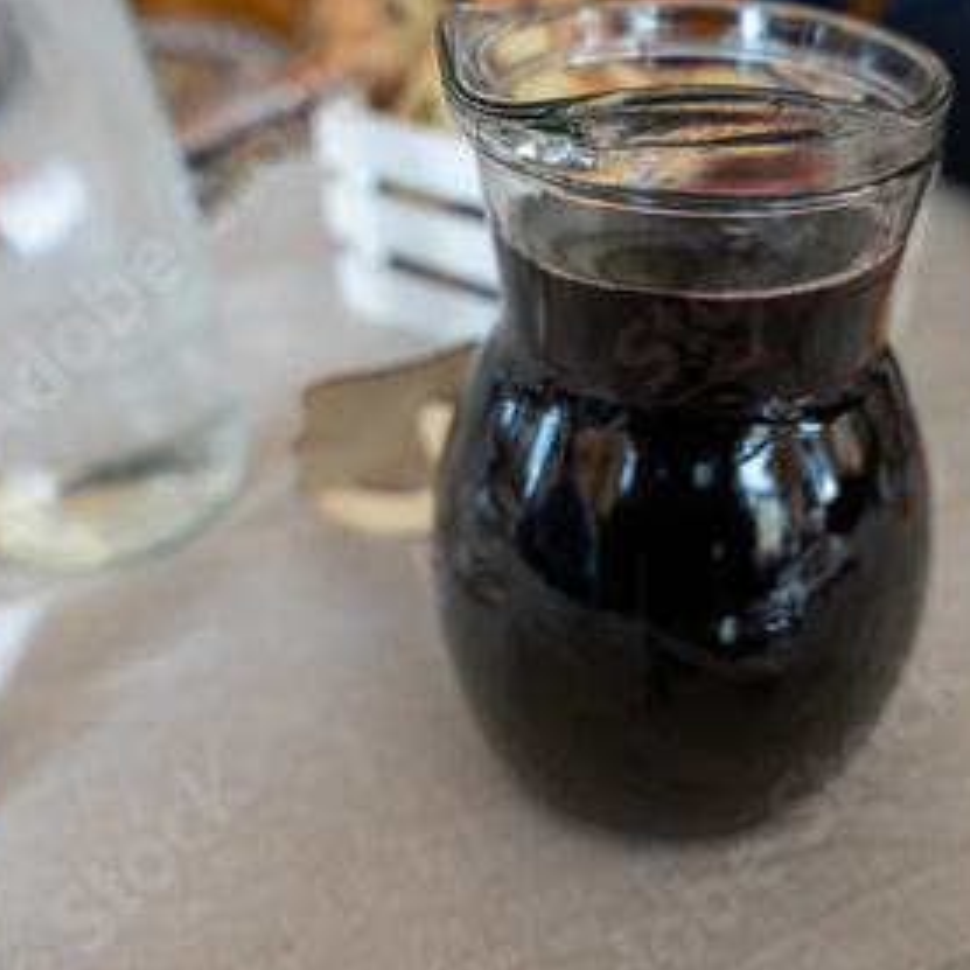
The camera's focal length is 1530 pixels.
Width-wise, the glass carafe at (688, 400) comes in at 8.7 cm.
The span of the glass carafe at (688, 400) along its longest direction is 16.4 cm.
The distance from the camera to the glass carafe at (688, 400) is 29.5 cm.
